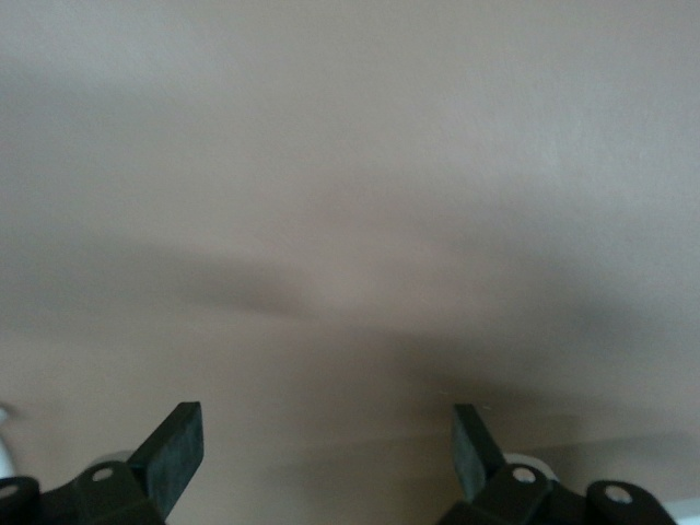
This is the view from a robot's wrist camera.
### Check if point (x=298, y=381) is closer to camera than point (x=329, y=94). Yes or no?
no

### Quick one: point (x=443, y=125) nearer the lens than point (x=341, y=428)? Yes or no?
yes

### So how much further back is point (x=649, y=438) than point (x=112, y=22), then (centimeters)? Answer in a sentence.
The front-to-back separation from point (x=112, y=22) back to point (x=649, y=438) is 11.4 cm.

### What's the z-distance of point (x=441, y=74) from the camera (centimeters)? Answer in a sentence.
The picture puts point (x=441, y=74) at a depth of 22.9 cm.

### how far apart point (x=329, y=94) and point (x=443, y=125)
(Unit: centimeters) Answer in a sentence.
The actual distance between point (x=329, y=94) and point (x=443, y=125) is close to 6.6 cm.

